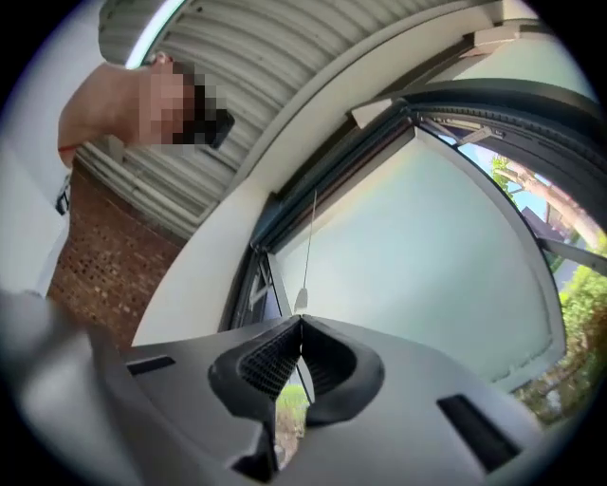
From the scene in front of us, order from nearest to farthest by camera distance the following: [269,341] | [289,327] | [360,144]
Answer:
[269,341] → [289,327] → [360,144]

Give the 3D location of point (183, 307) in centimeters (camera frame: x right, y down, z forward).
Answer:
(-40.6, 21.5, 38.3)

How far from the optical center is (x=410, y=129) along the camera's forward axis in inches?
12.65

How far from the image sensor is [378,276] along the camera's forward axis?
14.94 inches

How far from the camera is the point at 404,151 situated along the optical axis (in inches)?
14.68

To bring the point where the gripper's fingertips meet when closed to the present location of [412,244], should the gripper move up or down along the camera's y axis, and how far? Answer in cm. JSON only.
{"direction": "up", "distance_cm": 5.2}

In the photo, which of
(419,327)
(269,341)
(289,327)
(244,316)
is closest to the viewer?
(269,341)

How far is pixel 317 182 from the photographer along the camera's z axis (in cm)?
48.1

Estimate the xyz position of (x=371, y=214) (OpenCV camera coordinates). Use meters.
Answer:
(0.223, -0.097, 0.434)

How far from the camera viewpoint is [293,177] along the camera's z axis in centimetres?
120.1

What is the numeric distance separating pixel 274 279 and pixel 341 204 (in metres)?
0.423

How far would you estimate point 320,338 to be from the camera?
0.255 ft

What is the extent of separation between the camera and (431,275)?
0.283 meters

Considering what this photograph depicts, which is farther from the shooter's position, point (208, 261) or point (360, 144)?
point (208, 261)

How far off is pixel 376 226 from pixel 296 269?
1.180ft

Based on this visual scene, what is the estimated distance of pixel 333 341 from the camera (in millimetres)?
67

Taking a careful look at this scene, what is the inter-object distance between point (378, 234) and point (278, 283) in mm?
450

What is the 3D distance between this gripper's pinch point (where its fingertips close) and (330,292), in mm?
402

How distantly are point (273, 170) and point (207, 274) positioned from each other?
3.297ft

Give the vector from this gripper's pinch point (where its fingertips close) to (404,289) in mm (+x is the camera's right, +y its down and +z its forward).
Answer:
(276, 66, 216)

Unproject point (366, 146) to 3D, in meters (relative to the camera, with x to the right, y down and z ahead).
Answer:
(0.202, -0.307, 0.380)

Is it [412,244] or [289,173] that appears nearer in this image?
[412,244]

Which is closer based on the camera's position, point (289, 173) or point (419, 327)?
point (419, 327)

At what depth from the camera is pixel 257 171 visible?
3.775ft

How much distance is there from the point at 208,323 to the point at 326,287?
1.455 feet

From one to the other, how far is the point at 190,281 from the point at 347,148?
722mm

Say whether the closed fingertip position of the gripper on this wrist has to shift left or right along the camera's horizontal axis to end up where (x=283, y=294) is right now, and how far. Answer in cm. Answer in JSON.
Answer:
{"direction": "left", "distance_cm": 7.7}
